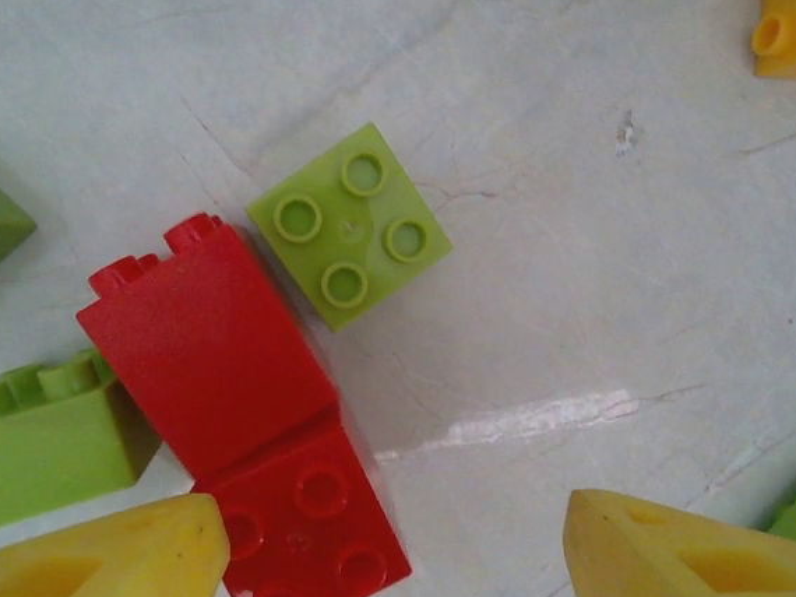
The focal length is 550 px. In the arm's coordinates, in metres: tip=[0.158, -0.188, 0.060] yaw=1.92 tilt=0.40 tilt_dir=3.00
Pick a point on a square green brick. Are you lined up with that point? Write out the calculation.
Square green brick: pixel (351, 227)
Spot straight below the gripper: (378, 494)
Gap right in the image ~ -0.002 m
Gap up in the image ~ 0.051 m
Image right, in the arm's axes = (cos(yaw), sin(yaw)) = (cos(1.92), sin(1.92)) = (-0.342, 0.940)
Image up, in the arm's axes = (-sin(yaw), cos(yaw)) = (-0.940, -0.342)
Move = gap right * image right + gap up * image up = -0.002 * (-0.342, 0.940) + 0.051 * (-0.940, -0.342) = (-0.047, -0.019) m
Target = tip + move = (0.158, -0.188) + (-0.047, -0.019) = (0.111, -0.207) m
Length of the move = sqrt((-0.047)**2 + (-0.019)**2) = 0.051 m
Lined up (within 0.02 m)? 0.051 >= 0.02, so no
